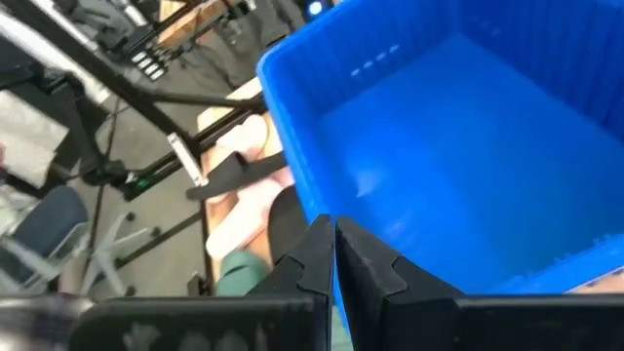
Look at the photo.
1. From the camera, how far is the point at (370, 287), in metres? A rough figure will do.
0.07 m
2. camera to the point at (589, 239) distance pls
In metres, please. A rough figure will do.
0.40 m
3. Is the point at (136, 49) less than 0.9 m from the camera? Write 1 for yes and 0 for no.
0
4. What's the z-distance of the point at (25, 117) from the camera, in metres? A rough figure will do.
2.76 m
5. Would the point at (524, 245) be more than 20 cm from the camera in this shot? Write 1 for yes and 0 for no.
1
